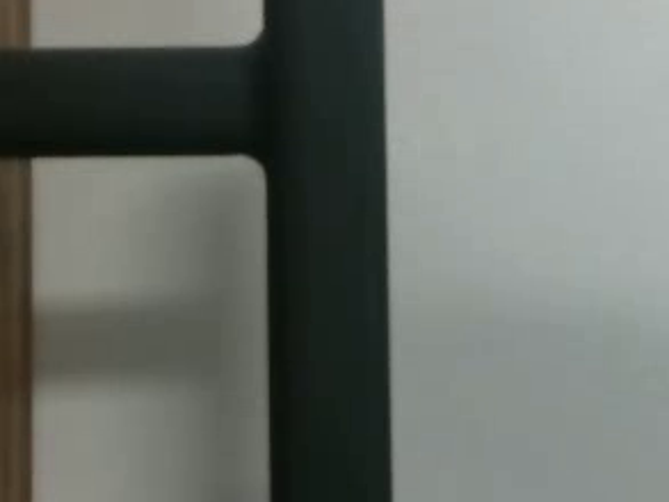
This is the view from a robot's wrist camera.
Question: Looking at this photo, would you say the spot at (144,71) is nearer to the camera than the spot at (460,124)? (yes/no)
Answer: Yes.

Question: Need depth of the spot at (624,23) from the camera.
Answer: Approximately 25.0 cm.

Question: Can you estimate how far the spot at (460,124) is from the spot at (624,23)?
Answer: Approximately 3.4 cm.

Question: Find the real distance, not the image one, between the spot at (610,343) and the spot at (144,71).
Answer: Approximately 12.0 cm.

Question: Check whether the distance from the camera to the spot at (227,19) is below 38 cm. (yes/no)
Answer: Yes.

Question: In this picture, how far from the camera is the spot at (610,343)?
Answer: Approximately 24.3 cm.

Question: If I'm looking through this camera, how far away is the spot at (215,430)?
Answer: Approximately 24.5 cm.

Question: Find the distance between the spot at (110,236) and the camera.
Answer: Approximately 25.1 cm.

